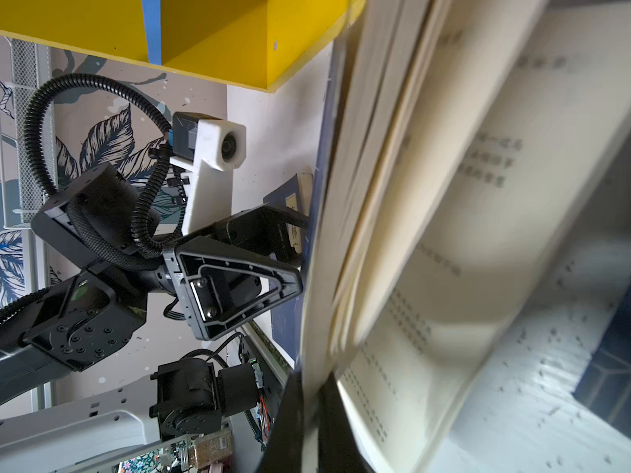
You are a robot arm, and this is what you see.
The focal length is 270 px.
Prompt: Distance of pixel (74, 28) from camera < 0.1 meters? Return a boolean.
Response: False

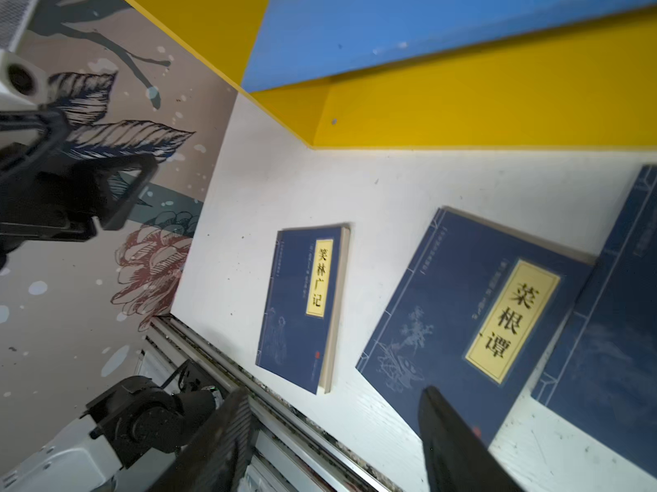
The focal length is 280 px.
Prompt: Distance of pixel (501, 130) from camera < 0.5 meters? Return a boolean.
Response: True

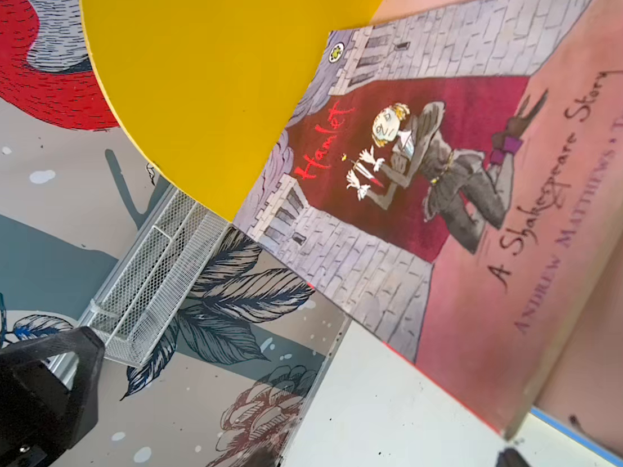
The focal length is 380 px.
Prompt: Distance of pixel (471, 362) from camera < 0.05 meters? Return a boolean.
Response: False

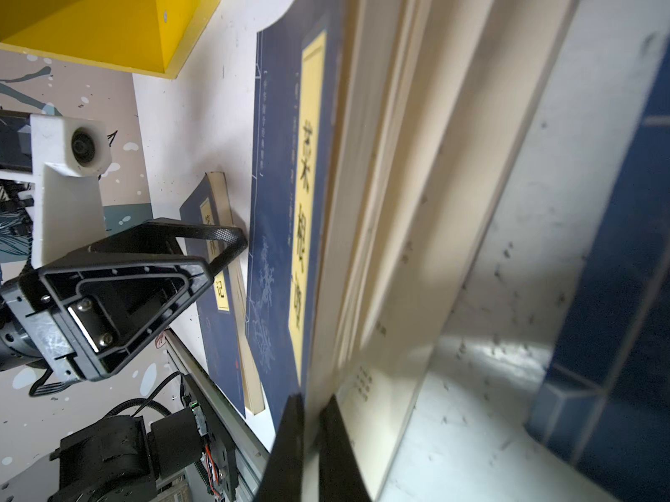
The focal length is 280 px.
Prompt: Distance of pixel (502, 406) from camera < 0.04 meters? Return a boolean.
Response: False

